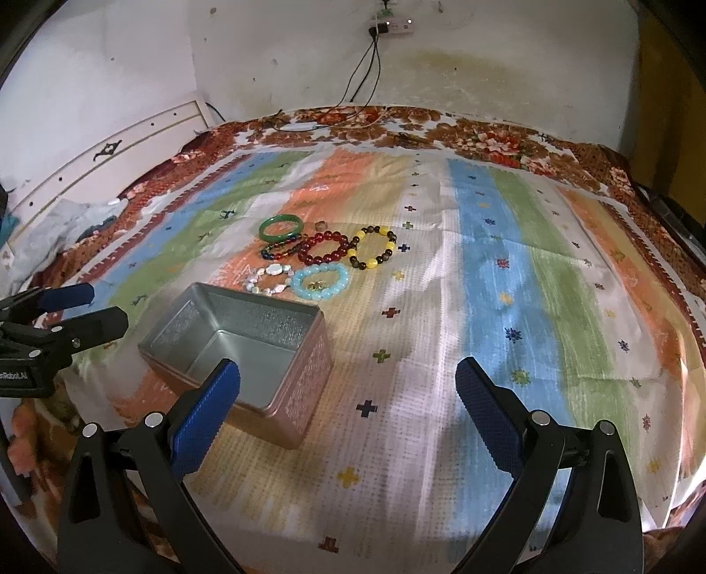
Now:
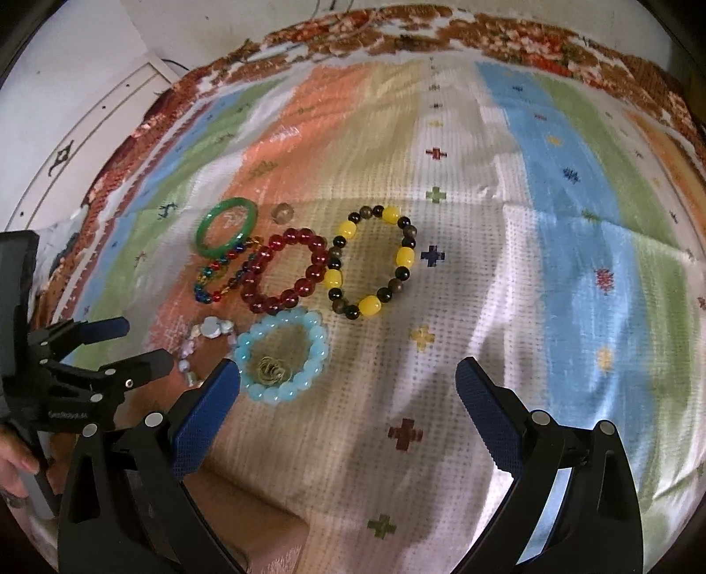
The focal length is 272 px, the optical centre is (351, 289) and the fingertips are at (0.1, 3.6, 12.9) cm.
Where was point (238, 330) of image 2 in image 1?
[295, 269]
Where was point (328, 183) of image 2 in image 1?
[348, 216]
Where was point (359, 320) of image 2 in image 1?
[365, 270]
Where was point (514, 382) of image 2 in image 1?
[447, 296]
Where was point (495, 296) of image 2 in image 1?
[435, 264]
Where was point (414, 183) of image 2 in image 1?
[396, 219]
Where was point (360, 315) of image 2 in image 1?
[366, 267]
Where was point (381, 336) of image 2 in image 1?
[377, 275]
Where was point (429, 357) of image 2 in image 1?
[402, 284]
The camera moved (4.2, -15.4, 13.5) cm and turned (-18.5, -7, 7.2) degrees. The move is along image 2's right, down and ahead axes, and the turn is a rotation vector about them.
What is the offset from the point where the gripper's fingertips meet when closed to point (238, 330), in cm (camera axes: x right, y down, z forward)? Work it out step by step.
In image 1: (295, 269)
Lens distortion: small
With the camera's turn undone = (295, 269) rotated by (18.5, 7, -7.2) degrees = (318, 182)
Disparity in y = 182 - 330 = -148 px
Pixels from centre = 182 - 289 = -107 px
Depth = (focal length · move down - pixels from centre · move ahead) / disparity = (272 · (-15.4) - (-107) · 13.5) / (-148) = (-4188.8 - (-1444.5)) / (-148) = -2744.3 / (-148) = 18.5 cm
Right of the camera ≈ -8.3 cm
Down from the camera ≈ 3.0 cm
Offset = (right, down, depth) - fingertips = (-8.3, 3.0, 18.5) - (0.1, 3.6, 12.9) = (-8.4, -0.6, 5.6) cm
If I closed now, would that point be between the fingertips? no
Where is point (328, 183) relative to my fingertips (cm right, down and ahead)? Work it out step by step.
In image 1: (348, 216)
Lens distortion: small
With the camera's turn undone = (348, 216) rotated by (18.5, 7, -7.2) degrees = (367, 107)
Disparity in y = 107 - 183 = -76 px
Pixels from centre = 107 - 289 = -182 px
Depth = (focal length · move down - pixels from centre · move ahead) / disparity = (272 · (-15.4) - (-182) · 13.5) / (-76) = (-4188.8 - (-2457)) / (-76) = -1731.8 / (-76) = 22.8 cm
Right of the camera ≈ -2.1 cm
Down from the camera ≈ -9.4 cm
Offset = (right, down, depth) - fingertips = (-2.1, -9.4, 22.8) - (0.1, 3.6, 12.9) = (-2.2, -13.0, 9.9) cm
If I closed now, would that point be between the fingertips? no
